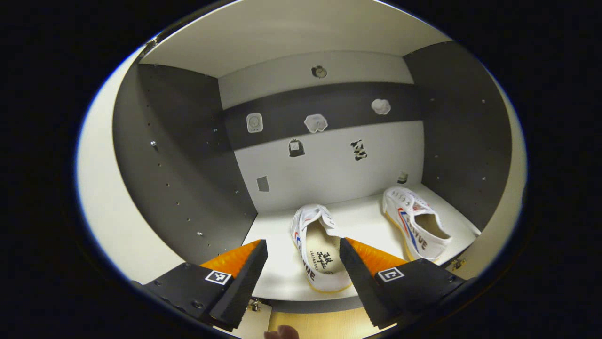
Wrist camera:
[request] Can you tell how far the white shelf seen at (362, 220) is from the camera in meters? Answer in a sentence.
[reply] The distance between the camera and the white shelf seen at (362, 220) comes out to 0.293 meters.
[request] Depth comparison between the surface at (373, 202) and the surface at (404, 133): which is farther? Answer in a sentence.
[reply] Given the surface at (373, 202) and the surface at (404, 133), the farther one from the lens is the surface at (373, 202).
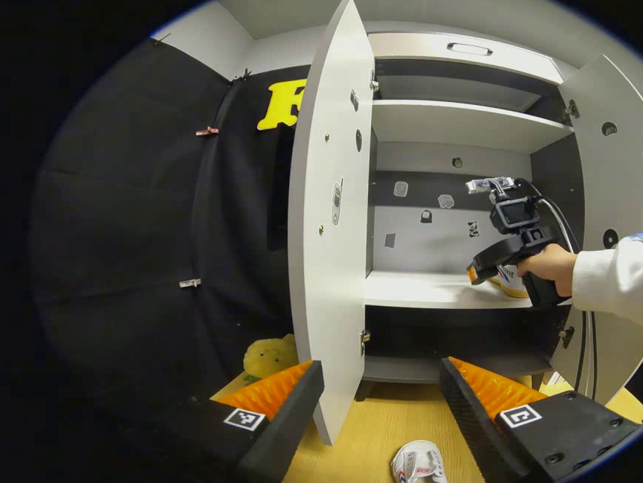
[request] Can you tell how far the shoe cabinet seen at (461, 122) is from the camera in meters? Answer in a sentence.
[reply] The distance between the camera and the shoe cabinet seen at (461, 122) comes out to 0.420 meters.
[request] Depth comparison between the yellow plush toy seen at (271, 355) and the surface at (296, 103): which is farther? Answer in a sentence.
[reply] Given the yellow plush toy seen at (271, 355) and the surface at (296, 103), the farther one from the lens is the surface at (296, 103).
